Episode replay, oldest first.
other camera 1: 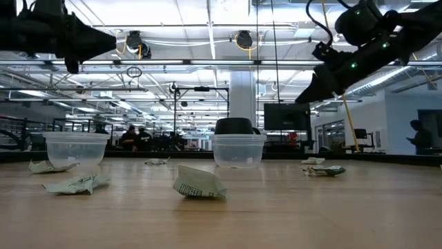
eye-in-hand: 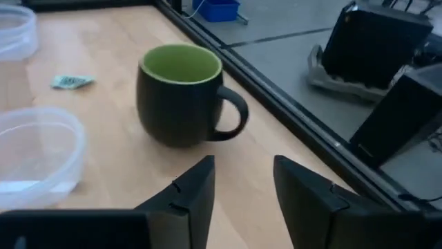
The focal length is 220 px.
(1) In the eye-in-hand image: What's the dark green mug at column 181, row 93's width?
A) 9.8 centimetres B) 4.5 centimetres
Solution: A) 9.8 centimetres
